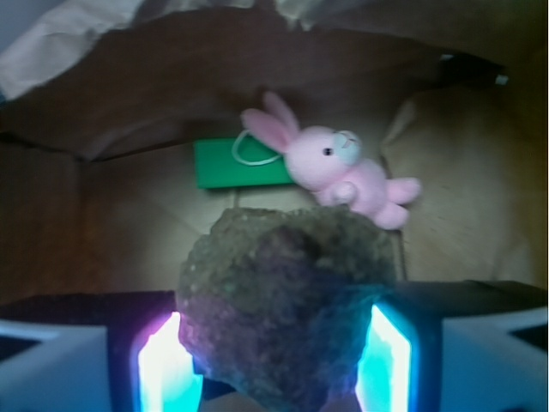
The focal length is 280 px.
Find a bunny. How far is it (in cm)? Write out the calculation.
Pixel: (324, 163)
Edge pixels: (252, 109), (407, 219)
Span in the image = sqrt((407 - 252)**2 + (219 - 109)**2) = 190 px
Real span ~ 12.6 cm
Distance = focal length * real span / span in the image = 280 * 12.6 / 190 = 18.6 cm
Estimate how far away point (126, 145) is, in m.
0.208
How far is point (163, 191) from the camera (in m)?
0.211
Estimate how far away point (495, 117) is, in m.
0.186
